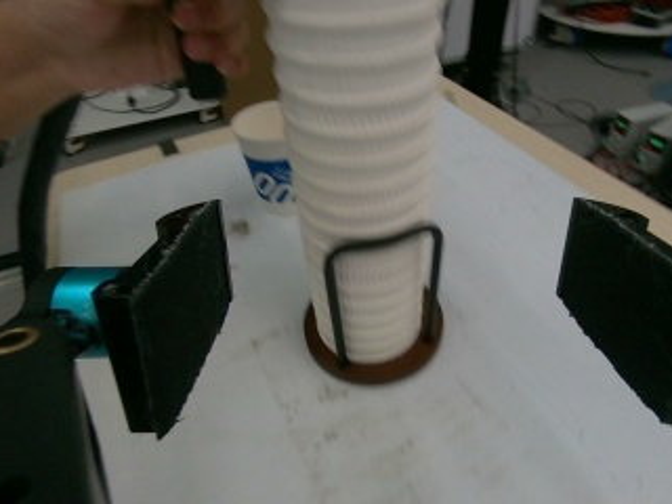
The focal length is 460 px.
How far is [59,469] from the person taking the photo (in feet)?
0.154

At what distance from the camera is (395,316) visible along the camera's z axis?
0.295 m

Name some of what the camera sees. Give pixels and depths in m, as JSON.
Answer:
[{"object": "single blue-printed cup", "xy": [263, 166], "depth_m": 0.434}, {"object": "holder", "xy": [376, 364], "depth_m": 0.320}]

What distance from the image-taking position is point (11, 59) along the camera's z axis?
10.32 inches

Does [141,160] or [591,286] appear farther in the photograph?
[141,160]

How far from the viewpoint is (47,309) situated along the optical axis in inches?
3.15

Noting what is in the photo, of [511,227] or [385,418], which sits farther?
[511,227]

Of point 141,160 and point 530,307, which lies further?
point 141,160

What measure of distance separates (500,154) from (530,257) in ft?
0.587

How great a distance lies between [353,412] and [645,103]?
7.780 feet

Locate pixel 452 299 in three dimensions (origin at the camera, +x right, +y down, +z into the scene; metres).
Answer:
(0.097, 0.039, 0.373)

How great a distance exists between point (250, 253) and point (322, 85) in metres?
0.264

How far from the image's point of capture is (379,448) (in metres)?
0.287

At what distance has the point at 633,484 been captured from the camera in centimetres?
25.7

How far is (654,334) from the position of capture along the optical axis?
0.077m

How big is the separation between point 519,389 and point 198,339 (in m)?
0.276

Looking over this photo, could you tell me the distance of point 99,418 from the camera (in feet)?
1.056

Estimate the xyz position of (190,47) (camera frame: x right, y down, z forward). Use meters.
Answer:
(-0.082, -0.115, 0.260)
